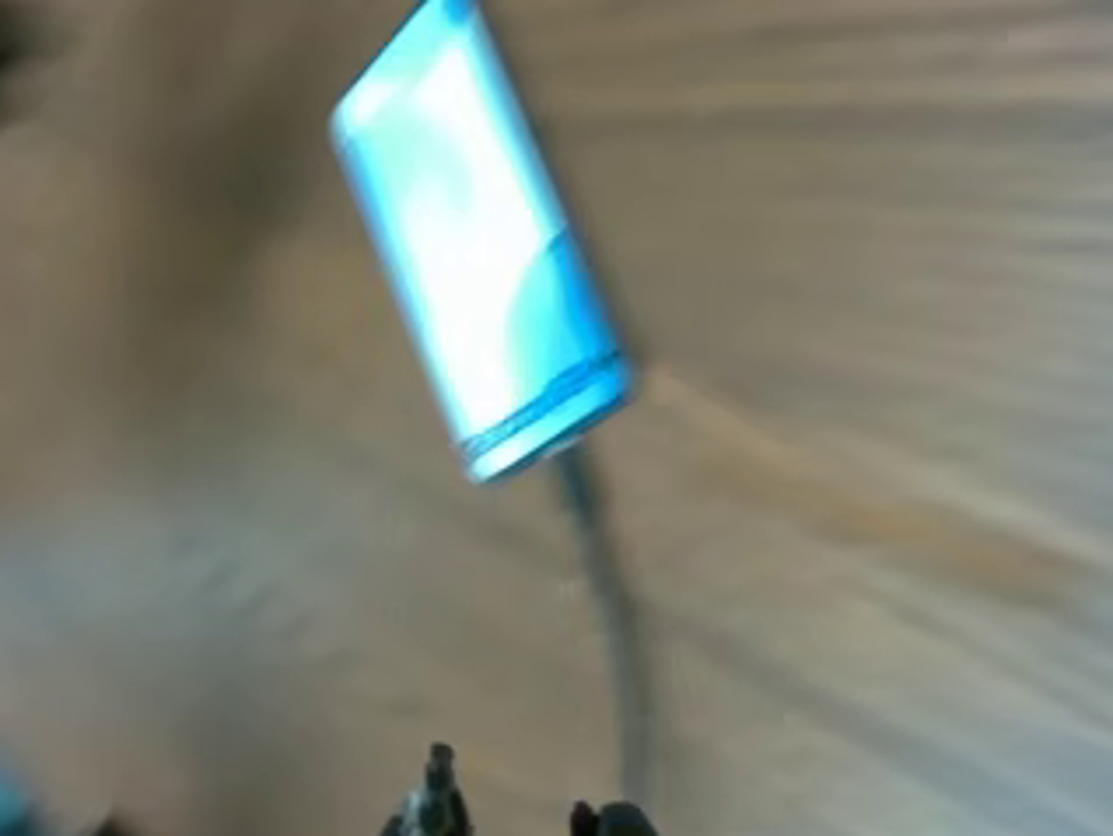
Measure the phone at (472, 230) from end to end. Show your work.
Actual size ≈ 15.9 cm
Edges: (393, 35), (560, 446)
Size in pixels = √((560 - 393)² + (446 - 35)²) = 444 px
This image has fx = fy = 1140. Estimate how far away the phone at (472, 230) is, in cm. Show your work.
Depth = focal length × actual size / size in pixels = 1140 × 15.9 / 444 = 40.8 cm
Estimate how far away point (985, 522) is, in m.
0.285
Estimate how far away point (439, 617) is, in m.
0.436
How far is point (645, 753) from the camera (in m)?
0.372
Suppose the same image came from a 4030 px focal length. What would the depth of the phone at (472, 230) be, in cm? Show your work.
Depth = focal length × actual size / size in pixels = 4030 × 15.9 / 444 = 144.3 cm
